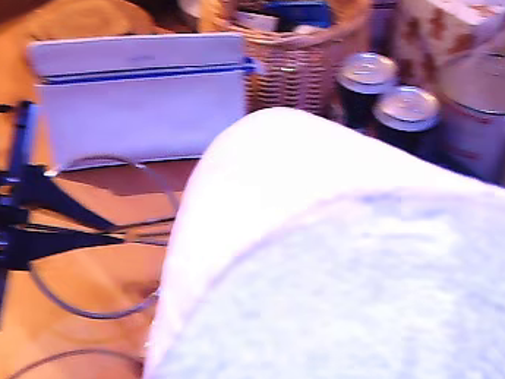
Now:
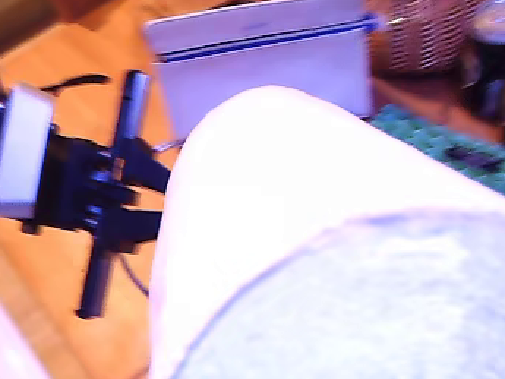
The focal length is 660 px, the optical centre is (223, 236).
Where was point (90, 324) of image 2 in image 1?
out of view
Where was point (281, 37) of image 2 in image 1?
[166, 71]
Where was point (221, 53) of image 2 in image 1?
[106, 81]
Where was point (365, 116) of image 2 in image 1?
hidden
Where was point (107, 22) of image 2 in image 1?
out of view
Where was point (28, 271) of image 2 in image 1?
out of view
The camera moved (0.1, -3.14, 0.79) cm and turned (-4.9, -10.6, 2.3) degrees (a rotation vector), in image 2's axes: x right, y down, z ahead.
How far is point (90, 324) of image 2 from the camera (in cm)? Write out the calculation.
Same point in image 1: out of view, so can't triangulate
Estimated depth ≈ 64.0 cm
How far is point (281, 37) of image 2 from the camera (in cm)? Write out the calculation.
Same point in image 1: (166, 71)
Lens distortion: small
Without the rotation = (166, 71) rotated by (4.9, 10.6, -2.3) degrees = (281, 9)
Shift in y = 9 − 37 = -28 px
Pixels from centre = 9 − 236 = -227 px
Depth = (focal length × move down − pixels from centre × move ahead) ÷ shift = (660 × (-3.14) − (-227) × 0.79) ÷ (-28) = (-2072.4 − (-179.33)) ÷ (-28) = -1893.07 ÷ (-28) = 67.6 cm
